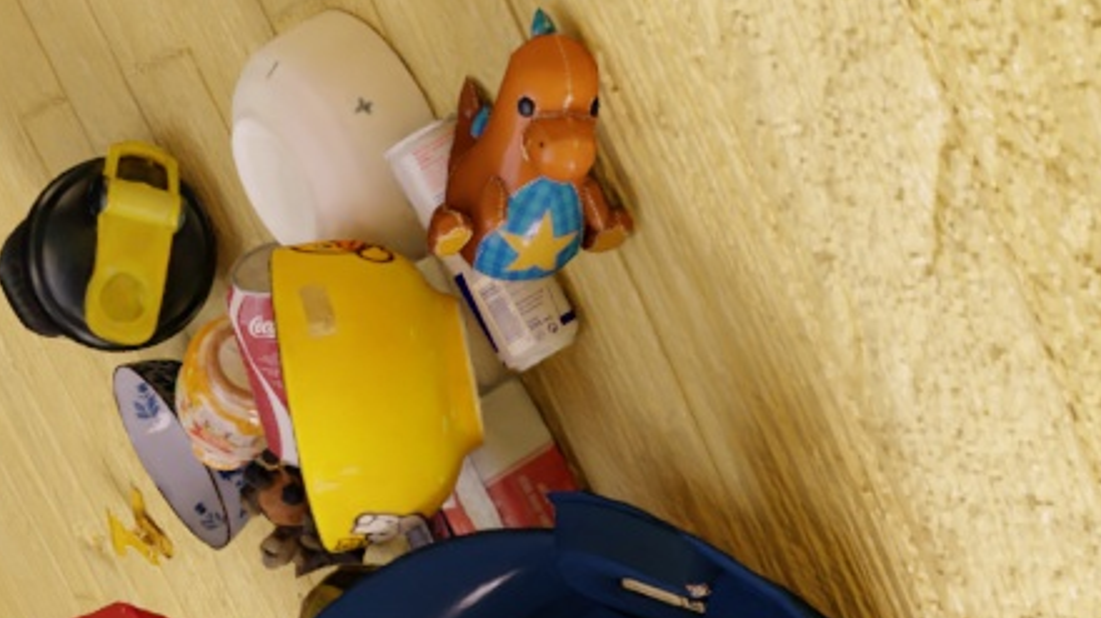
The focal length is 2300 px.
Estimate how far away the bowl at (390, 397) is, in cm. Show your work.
Opposite edges: (324, 243), (373, 542)
True size ≈ 11.4 cm
Size in pixels = √((373 - 324)² + (542 - 243)²) = 303 px
Distance from the camera = focal length · true size / size in pixels = 2300 · 11.4 / 303 = 86.5 cm
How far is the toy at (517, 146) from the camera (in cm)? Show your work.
Opposite edges: (536, 12), (536, 278)
True size ≈ 9.0 cm
Size in pixels = 278 - 12 = 266 px
Distance from the camera = focal length · true size / size in pixels = 2300 · 9.0 / 266 = 77.8 cm
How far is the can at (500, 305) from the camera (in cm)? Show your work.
Opposite edges: (417, 129), (551, 356)
True size ≈ 9.7 cm
Size in pixels = √((551 - 417)² + (356 - 129)²) = 264 px
Distance from the camera = focal length · true size / size in pixels = 2300 · 9.7 / 264 = 84.5 cm
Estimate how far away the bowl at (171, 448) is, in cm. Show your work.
Opposite edges: (125, 363), (228, 545)
True size ≈ 11.4 cm
Size in pixels = √((228 - 125)² + (545 - 363)²) = 209 px
Distance from the camera = focal length · true size / size in pixels = 2300 · 11.4 / 209 = 125.5 cm
